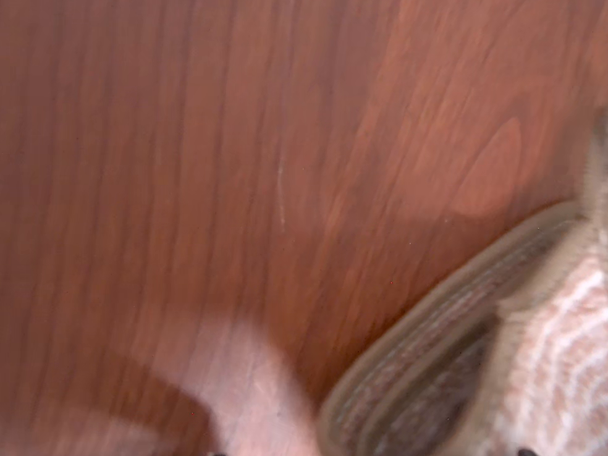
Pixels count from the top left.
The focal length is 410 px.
What depth does the camera see the point at column 253, row 332 at? Report lengths in metres. Answer in a sentence. -> The point at column 253, row 332 has a depth from the camera of 0.100 m.
What's the distance to the point at column 216, row 72 from the camera position? Report lengths in metres. Answer in a sentence. -> Measured from the camera, the point at column 216, row 72 is 0.084 m away.
Which is the more faraway one, the point at column 44, row 409 or the point at column 506, row 251? Answer in a sentence. -> Between the point at column 44, row 409 and the point at column 506, row 251, the greater distance from the camera belongs to the point at column 506, row 251.
Estimate the camera's range to the point at column 170, row 202. Report lengths in metres. Answer in a sentence. -> The point at column 170, row 202 is at a depth of 0.087 m.
Is the camera more than 0.04 m away from the point at column 304, row 256? -> Yes
How far is the point at column 493, row 60 from the point at column 170, row 202? Report lengths in metres. Answer in a sentence. -> The point at column 493, row 60 and the point at column 170, row 202 sit about 0.086 m from each other.
Depth to the point at column 493, row 60, please. Report lengths in metres. Answer in a sentence. -> The z-distance from the camera to the point at column 493, row 60 is 0.103 m.
